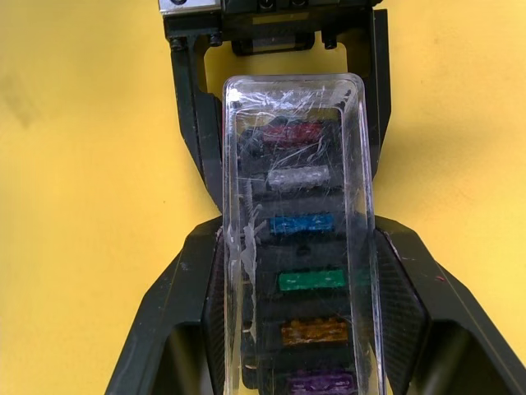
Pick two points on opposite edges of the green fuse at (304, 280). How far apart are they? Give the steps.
Real span ~ 1.8 cm
Endpoints: (278, 282), (343, 278)
Span in pixels = sqrt((343 - 278)**2 + (282 - 278)**2) = 65 px
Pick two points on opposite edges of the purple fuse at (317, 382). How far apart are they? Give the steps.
Real span ~ 1.9 cm
Endpoints: (288, 382), (354, 382)
Span in pixels = 354 - 288 = 66 px
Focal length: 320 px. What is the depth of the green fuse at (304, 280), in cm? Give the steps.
Distance = focal length * real span / span in pixels = 320 * 1.8 / 65 = 8.9 cm
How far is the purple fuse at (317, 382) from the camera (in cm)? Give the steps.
Distance = focal length * real span / span in pixels = 320 * 1.9 / 66 = 9.2 cm
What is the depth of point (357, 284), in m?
0.088
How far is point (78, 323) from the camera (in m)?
0.126
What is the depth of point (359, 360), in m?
0.086
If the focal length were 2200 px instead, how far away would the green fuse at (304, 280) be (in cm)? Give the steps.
Distance = focal length * real span / span in pixels = 2200 * 1.8 / 65 = 60.9 cm
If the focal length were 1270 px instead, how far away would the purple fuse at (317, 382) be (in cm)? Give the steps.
Distance = focal length * real span / span in pixels = 1270 * 1.9 / 66 = 36.6 cm
